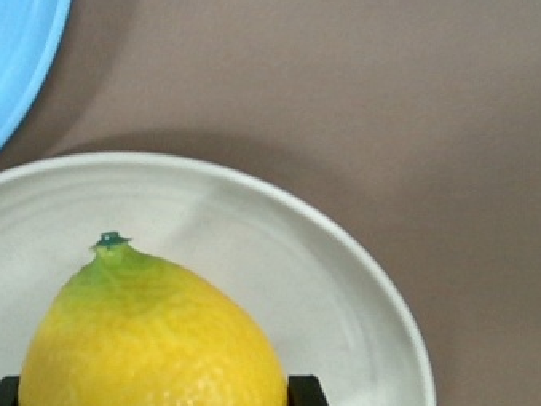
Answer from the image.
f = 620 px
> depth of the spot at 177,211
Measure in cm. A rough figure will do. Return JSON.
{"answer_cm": 20}
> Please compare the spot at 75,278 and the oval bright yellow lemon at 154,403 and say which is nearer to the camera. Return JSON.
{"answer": "oval bright yellow lemon at 154,403"}
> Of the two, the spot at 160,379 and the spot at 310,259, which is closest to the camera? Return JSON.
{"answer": "spot at 160,379"}
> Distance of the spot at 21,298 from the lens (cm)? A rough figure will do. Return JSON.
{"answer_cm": 21}
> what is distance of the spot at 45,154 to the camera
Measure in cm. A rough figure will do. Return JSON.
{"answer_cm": 19}
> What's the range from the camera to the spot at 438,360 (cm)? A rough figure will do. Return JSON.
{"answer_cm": 23}
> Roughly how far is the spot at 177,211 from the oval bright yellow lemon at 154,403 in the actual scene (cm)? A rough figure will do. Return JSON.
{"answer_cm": 9}
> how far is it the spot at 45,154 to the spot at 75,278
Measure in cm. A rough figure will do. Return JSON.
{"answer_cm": 7}
